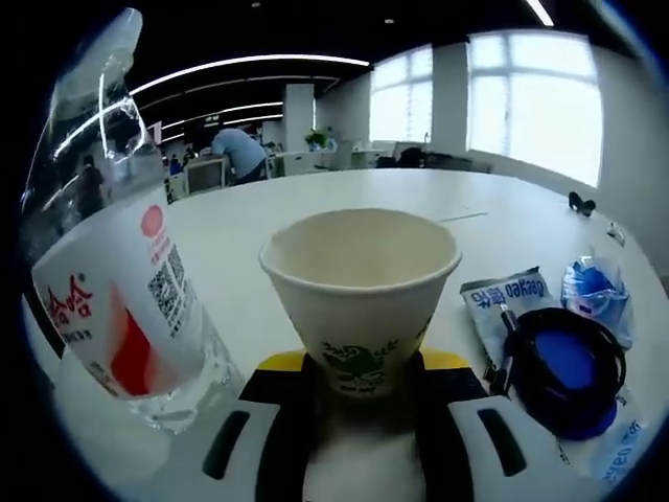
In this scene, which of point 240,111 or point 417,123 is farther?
point 240,111

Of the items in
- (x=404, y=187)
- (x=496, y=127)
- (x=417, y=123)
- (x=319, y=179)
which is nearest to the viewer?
(x=404, y=187)

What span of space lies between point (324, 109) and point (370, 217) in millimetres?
6729

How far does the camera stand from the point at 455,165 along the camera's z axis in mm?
2195

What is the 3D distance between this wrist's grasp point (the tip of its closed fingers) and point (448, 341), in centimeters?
6.7

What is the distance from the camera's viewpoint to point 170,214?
16.91 inches

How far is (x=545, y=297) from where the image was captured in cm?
14.9

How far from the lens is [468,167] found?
204.7cm

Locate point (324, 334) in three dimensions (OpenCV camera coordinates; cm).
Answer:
(-1.1, 2.5, 7.0)

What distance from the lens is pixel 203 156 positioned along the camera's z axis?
63.39 inches

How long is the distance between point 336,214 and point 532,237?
1.239 ft

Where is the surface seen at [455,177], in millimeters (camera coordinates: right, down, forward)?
(421, -344, 838)

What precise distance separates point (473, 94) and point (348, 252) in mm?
3072

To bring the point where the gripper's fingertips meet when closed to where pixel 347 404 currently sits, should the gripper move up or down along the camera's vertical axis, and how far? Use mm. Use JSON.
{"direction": "down", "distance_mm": 28}

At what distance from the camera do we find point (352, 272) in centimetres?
11.4

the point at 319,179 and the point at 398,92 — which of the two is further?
the point at 398,92

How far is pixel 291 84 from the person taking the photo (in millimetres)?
4040

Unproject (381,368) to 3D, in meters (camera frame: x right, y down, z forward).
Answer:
(0.009, 0.044, 0.079)

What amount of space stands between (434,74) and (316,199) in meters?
3.281

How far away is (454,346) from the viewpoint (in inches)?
5.16

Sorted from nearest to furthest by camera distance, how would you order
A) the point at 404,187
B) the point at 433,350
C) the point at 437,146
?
the point at 433,350
the point at 404,187
the point at 437,146

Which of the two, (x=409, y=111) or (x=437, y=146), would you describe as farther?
(x=409, y=111)

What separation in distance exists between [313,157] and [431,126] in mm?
1757

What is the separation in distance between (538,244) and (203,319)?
42.6 centimetres

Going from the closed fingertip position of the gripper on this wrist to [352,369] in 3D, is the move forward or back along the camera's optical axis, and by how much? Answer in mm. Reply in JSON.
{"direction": "back", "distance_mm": 46}

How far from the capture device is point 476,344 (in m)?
0.131

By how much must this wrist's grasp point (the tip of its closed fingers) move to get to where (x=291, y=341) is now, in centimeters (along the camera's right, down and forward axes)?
(-4.2, 0.6, 1.3)
